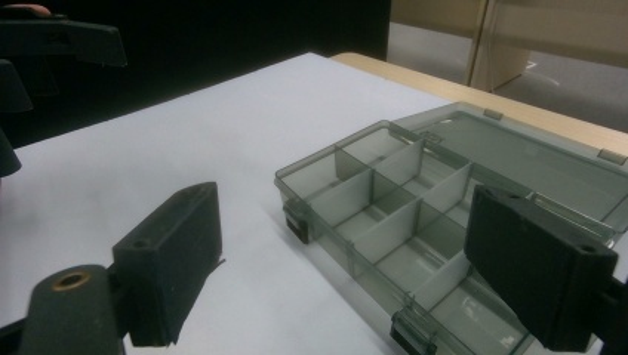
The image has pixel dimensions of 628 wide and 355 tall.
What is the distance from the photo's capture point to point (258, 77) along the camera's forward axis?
545mm

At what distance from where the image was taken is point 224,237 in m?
0.27

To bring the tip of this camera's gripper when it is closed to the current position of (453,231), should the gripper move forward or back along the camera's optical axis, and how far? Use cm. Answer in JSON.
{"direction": "forward", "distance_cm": 10.0}

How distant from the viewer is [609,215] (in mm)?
238

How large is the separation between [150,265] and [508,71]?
2125mm

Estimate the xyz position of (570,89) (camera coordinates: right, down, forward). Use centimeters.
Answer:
(136.1, -46.6, 168.8)

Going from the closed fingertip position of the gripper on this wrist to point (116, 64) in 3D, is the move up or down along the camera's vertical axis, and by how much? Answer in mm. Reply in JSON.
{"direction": "up", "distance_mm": 86}

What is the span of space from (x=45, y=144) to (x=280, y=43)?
77.0 cm

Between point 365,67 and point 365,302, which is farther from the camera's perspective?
point 365,67

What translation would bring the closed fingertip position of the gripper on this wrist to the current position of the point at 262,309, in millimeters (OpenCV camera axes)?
(-43, 83, 105)

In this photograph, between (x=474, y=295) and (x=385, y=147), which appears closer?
(x=474, y=295)

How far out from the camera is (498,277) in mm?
86

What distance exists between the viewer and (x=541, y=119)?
0.41 m

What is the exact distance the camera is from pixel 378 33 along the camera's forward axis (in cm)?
137.5

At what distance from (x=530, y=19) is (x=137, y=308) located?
168.5cm

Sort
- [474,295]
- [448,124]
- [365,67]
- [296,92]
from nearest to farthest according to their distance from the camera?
[474,295], [448,124], [296,92], [365,67]

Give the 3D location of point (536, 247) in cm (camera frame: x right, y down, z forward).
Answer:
(5.1, 1.6, 7.3)

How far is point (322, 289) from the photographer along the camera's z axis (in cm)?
22.6

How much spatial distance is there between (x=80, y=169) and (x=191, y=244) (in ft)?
1.27

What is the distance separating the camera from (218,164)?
1.178 feet

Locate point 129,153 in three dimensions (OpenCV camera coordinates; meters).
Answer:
(-0.225, -0.030, 0.393)

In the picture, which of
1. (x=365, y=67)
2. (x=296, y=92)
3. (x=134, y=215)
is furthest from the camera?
(x=365, y=67)

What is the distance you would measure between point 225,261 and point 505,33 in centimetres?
163.0

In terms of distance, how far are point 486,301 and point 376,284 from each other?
7.6cm

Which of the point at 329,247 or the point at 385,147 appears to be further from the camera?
the point at 385,147

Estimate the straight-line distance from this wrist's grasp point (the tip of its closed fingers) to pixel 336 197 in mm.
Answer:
139

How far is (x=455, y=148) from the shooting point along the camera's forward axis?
331 mm
